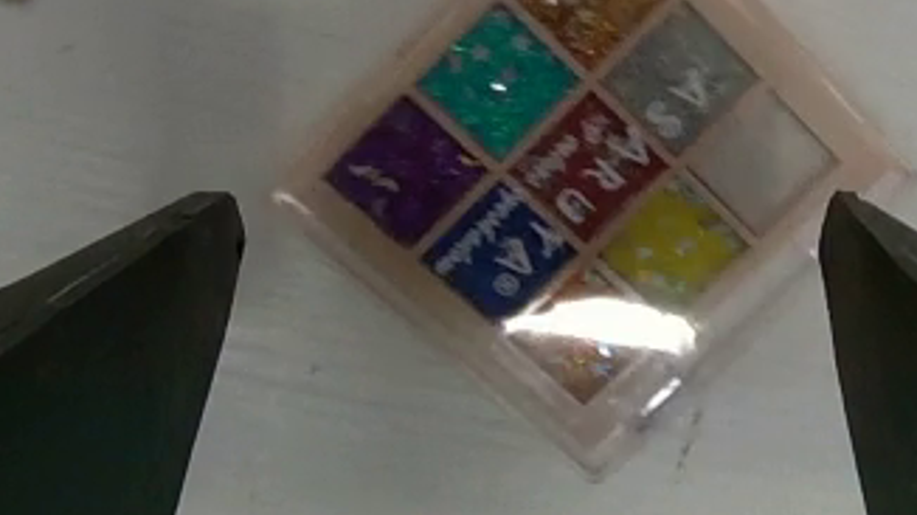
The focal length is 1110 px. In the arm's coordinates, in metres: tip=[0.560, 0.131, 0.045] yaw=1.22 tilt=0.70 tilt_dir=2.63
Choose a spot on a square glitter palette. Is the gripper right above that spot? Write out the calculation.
Square glitter palette: at (583, 175)
Spot straight below the gripper: (518, 182)
Offset right in the picture ≈ 0.009 m
Offset up in the picture ≈ 0.000 m
Picture right, in the arm's axes = (cos(yaw), sin(yaw)) = (cos(1.22), sin(1.22)) = (0.344, 0.939)
Picture up, in the arm's axes = (-sin(yaw), cos(yaw)) = (-0.939, 0.344)
Move = offset right * picture right + offset up * picture up = 0.009 * (0.344, 0.939) + 0.000 * (-0.939, 0.344) = (0.003, 0.008) m
Target = tip + move = (0.560, 0.131) + (0.003, 0.008) = (0.563, 0.139) m
Length of the move = sqrt(0.003^2 + 0.008^2) = 0.009 m
Lined up (within 0.02 m)? 0.009 < 0.02, so yes
